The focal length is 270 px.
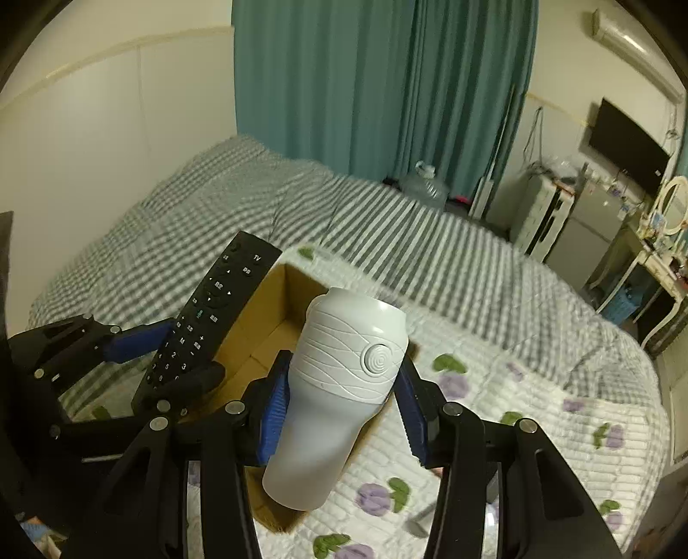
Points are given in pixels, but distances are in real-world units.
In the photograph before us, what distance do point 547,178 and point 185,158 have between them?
1.911 m

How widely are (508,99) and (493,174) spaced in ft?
2.158

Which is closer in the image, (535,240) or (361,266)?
(361,266)

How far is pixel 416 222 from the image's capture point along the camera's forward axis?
1.717 ft

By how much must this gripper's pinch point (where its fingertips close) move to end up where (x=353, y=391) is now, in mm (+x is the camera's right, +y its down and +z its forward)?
(3, 0, -40)

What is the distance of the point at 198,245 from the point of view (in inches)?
15.46

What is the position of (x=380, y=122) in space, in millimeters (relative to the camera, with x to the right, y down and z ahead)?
(261, -1174, 1600)

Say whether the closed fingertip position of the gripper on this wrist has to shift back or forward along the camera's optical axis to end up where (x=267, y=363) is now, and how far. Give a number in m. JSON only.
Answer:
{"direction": "forward", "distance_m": 0.202}

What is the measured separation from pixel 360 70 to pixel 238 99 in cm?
82.2

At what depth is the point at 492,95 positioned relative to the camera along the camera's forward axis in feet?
4.415

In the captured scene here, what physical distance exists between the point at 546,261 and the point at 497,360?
66.74 inches

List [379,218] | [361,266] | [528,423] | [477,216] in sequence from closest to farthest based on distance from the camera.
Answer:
[528,423]
[361,266]
[379,218]
[477,216]

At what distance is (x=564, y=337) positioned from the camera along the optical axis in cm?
35.1

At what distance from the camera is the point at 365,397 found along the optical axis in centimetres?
9.1

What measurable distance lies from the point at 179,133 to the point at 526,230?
1914 mm

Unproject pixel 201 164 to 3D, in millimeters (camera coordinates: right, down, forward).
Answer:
(-433, -379, 662)

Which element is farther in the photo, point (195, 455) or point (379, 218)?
point (379, 218)

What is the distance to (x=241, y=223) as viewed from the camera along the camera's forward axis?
44.3 cm

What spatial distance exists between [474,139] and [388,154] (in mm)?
721

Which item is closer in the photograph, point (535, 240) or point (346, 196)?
point (346, 196)

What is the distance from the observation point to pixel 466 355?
341mm

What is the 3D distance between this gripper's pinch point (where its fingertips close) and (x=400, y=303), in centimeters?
27.9

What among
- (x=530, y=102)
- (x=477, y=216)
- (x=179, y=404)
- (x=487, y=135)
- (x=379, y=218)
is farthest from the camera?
(x=477, y=216)

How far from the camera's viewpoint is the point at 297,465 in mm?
94

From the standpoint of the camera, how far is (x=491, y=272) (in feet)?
1.429

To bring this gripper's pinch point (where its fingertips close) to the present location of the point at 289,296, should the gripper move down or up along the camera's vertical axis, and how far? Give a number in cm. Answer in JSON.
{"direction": "up", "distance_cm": 2.6}

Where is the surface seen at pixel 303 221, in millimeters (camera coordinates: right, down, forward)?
(-75, -127, 485)
